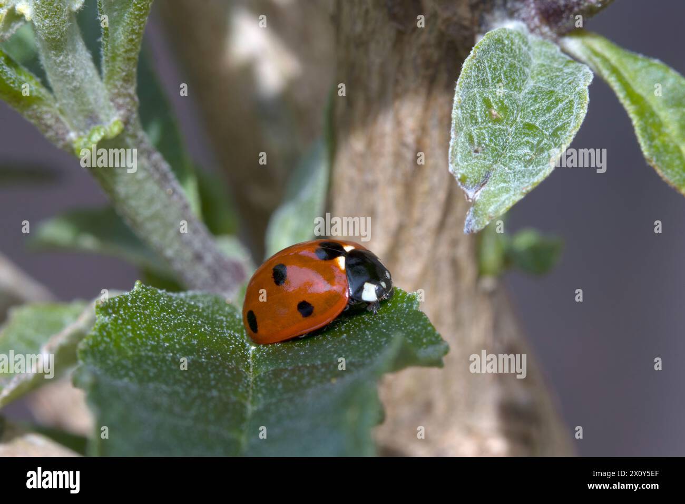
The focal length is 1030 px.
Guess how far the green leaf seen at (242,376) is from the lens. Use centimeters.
Around 5.2 cm

